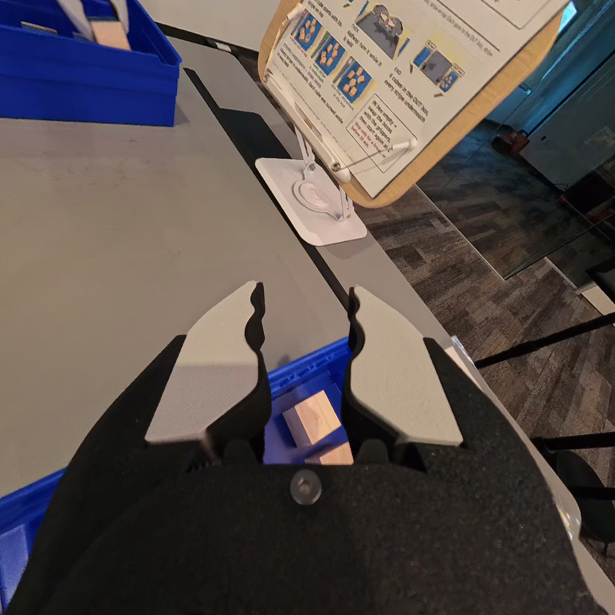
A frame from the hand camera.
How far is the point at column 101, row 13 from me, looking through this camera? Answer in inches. About 16.5 in
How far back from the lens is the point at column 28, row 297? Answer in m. About 0.251 m
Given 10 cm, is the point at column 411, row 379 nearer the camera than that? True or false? True
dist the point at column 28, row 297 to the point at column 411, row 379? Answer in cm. About 35.0 cm
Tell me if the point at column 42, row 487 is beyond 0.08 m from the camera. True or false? True
